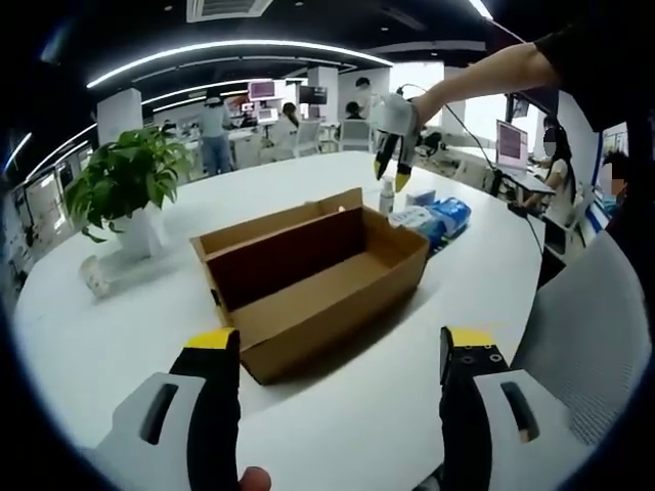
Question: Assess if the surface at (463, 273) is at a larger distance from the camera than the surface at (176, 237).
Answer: no

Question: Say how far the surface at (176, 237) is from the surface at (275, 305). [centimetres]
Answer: about 37.4cm

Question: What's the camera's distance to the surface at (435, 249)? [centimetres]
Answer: about 43.6cm

